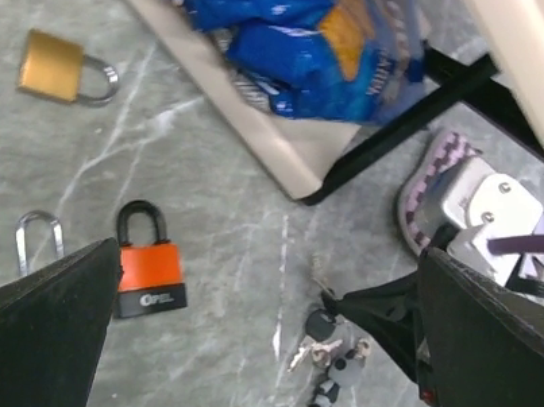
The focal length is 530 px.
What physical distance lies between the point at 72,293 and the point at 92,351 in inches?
0.83

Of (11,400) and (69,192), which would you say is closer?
(11,400)

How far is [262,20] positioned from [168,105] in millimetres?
106

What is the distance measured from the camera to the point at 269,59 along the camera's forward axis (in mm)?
308

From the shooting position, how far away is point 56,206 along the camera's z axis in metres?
0.319

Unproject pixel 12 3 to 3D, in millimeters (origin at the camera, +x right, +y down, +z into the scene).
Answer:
(-155, -120, 316)

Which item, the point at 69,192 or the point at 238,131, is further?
the point at 238,131

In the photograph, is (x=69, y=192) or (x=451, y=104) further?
(x=451, y=104)

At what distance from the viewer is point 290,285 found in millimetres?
420

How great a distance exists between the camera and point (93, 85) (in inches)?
13.40

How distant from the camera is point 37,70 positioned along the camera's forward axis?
1.012 feet

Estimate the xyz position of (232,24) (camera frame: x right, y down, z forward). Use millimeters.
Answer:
(-22, -103, 303)

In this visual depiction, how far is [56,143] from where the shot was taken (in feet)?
1.058

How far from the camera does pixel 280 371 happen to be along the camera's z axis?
0.405m

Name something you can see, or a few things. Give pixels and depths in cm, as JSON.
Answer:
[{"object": "orange padlock", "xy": [149, 274], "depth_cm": 32.8}]

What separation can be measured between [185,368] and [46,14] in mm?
245

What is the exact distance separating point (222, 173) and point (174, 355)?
0.132 metres

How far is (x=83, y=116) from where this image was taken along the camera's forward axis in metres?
0.334
